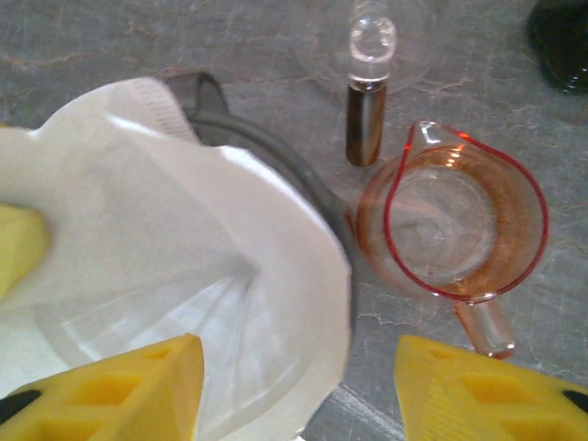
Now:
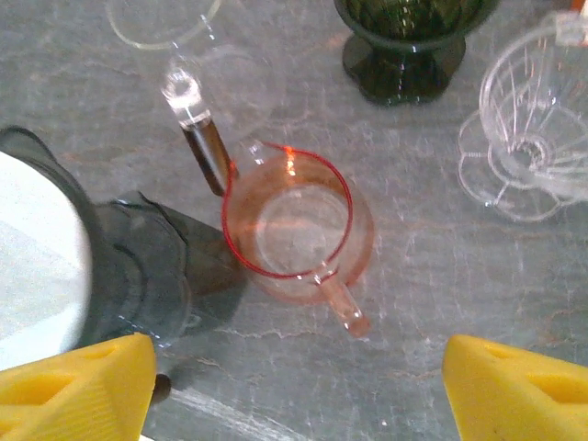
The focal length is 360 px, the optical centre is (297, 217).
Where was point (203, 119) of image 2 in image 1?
[380, 82]
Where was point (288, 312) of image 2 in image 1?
[394, 300]
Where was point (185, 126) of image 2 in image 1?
[355, 84]
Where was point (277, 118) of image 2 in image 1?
[425, 77]
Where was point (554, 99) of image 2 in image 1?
out of view
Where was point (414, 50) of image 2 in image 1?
out of view
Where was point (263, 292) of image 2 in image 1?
[372, 274]
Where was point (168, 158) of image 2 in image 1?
[287, 98]
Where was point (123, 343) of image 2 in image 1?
on the gripper
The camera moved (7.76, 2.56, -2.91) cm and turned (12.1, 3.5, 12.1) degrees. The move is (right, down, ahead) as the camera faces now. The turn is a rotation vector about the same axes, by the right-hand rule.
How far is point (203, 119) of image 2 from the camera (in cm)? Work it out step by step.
Match in image 1: (380, 82)
Lens distortion: small
Corrected for the turn = (380, 82) rotated by (-12.1, -3.5, -12.1) degrees = (333, 153)
Disparity in x = 333 - 203 = 130 px
Pixels from centre = 333 - 297 = 36 px
Depth = (focal length × move right - pixels from centre × move ahead) / disparity = (360 × 7.76 - 36 × (-2.91)) / 130 = (2793.6 - (-104.76)) / 130 = 2898.36 / 130 = 22.3 cm
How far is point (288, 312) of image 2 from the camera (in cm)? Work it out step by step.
Match in image 1: (394, 300)
Lens distortion: small
Corrected for the turn = (394, 300) rotated by (-12.1, -3.5, -12.1) degrees = (401, 361)
Disparity in x = 401 - 288 = 113 px
Pixels from centre = 401 - 297 = 104 px
Depth = (focal length × move right - pixels from centre × move ahead) / disparity = (360 × 7.76 - 104 × (-2.91)) / 113 = (2793.6 - (-302.64)) / 113 = 3096.24 / 113 = 27.4 cm
